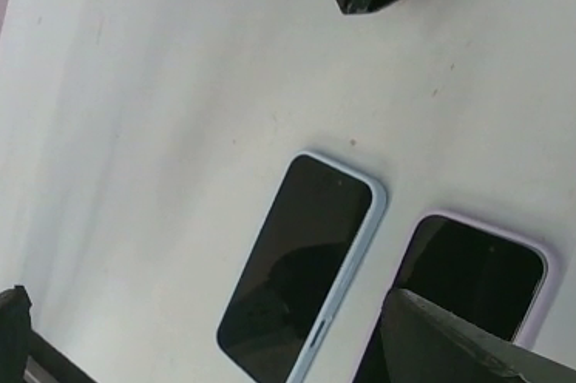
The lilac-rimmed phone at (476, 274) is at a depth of 300 millimetres.
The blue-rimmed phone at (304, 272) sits 377 millimetres from the camera.
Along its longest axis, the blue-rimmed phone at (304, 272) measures 148 millimetres.
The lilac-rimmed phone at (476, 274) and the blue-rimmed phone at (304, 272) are 107 millimetres apart.
